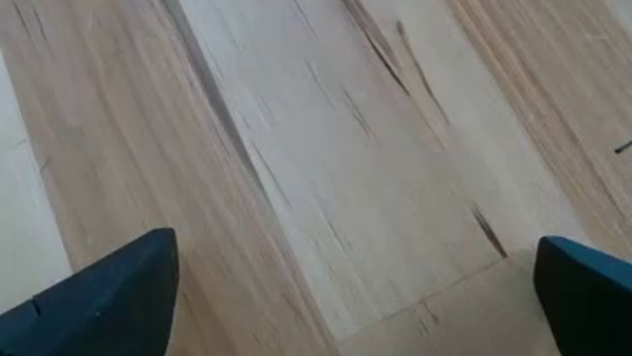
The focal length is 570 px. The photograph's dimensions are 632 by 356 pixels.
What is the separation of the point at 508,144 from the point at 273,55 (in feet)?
0.19

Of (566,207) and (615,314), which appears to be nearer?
(615,314)

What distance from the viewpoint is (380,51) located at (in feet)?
0.43

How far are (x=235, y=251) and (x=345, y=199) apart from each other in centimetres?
2.6

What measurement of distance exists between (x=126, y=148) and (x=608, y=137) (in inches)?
4.19

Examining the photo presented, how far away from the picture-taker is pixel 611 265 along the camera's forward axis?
92 millimetres

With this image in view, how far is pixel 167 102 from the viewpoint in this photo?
132 mm

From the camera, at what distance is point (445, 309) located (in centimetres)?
11.5

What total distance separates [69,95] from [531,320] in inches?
4.51

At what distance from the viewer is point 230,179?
126 millimetres

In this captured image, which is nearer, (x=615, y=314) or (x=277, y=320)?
(x=615, y=314)

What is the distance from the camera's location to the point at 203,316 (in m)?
0.12

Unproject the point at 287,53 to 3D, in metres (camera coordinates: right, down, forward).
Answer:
(-0.007, -0.029, 0.132)

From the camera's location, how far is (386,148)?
0.12 metres

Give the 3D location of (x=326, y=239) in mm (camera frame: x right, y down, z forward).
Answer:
(2, 13, 121)

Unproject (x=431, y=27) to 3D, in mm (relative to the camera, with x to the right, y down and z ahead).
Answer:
(27, -35, 131)

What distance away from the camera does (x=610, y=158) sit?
119 millimetres

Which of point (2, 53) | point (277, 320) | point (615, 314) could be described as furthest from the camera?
point (2, 53)

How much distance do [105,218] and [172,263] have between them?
3.5 cm

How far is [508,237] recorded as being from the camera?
0.385 feet

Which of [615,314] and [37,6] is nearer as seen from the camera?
[615,314]

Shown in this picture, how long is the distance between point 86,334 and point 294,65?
0.08 meters

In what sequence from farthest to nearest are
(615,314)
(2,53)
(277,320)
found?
1. (2,53)
2. (277,320)
3. (615,314)
